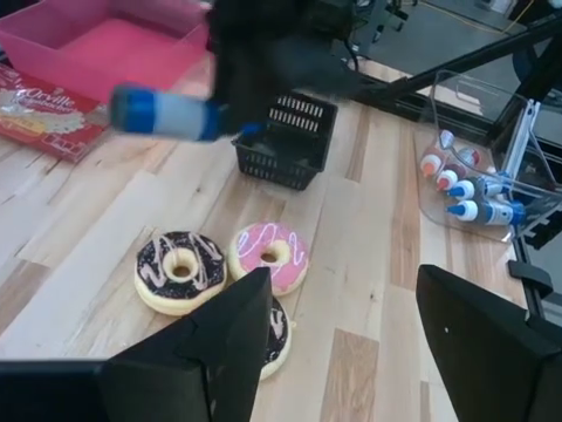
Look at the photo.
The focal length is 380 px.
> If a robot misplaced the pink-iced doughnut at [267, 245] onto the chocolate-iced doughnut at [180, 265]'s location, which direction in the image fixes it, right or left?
right
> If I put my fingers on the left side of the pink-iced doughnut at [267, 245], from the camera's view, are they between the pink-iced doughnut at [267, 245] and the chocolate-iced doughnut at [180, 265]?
yes
